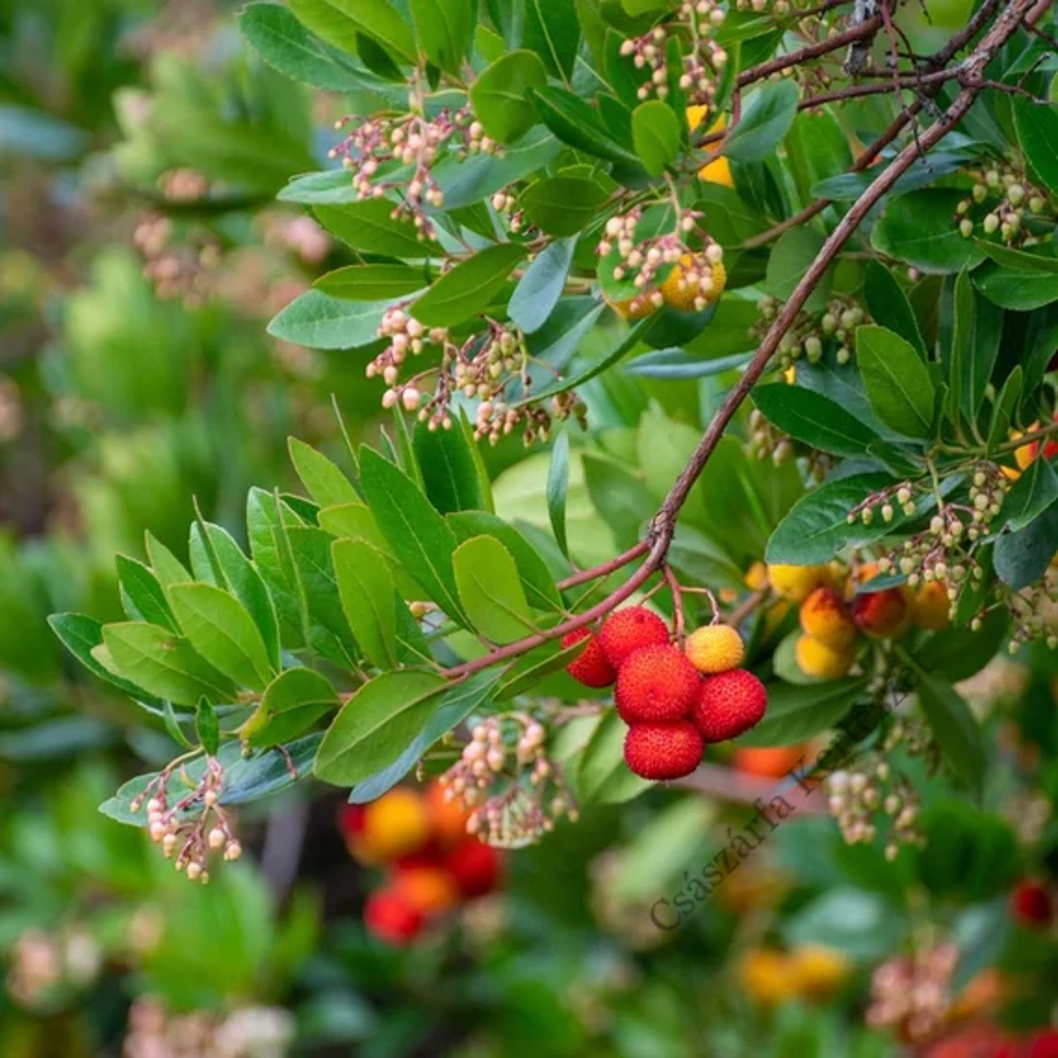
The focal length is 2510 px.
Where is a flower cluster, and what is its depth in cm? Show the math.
Position in the image: (466, 377)
Edges: (383, 349), (583, 418)
Span in pixels = sqrt((583 - 383)**2 + (418 - 349)**2) = 212 px
Real span ~ 5.3 cm
Distance from the camera = focal length * real span / span in pixels = 2510 * 5.3 / 212 = 62.8 cm
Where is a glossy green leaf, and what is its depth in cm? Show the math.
Position in the image: (368, 600)
Edges: (349, 541), (387, 667)
Span in pixels = sqrt((387 - 349)**2 + (667 - 541)**2) = 132 px
Real span ~ 3.1 cm
Distance from the camera = focal length * real span / span in pixels = 2510 * 3.1 / 132 = 58.9 cm
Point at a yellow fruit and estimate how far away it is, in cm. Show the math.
Position in the image: (717, 164)
Edges: (698, 106), (724, 186)
Span in pixels = sqrt((724 - 698)**2 + (186 - 106)**2) = 84 px
Real span ~ 2.4 cm
Distance from the camera = focal length * real span / span in pixels = 2510 * 2.4 / 84 = 71.7 cm
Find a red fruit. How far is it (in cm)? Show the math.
Position in the image: (656, 685)
Edges: (619, 709), (689, 663)
Span in pixels = sqrt((689 - 619)**2 + (709 - 663)**2) = 84 px
Real span ~ 2.0 cm
Distance from the camera = focal length * real span / span in pixels = 2510 * 2.0 / 84 = 59.8 cm
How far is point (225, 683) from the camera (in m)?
0.609
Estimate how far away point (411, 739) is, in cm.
59.4
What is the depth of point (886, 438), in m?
0.645
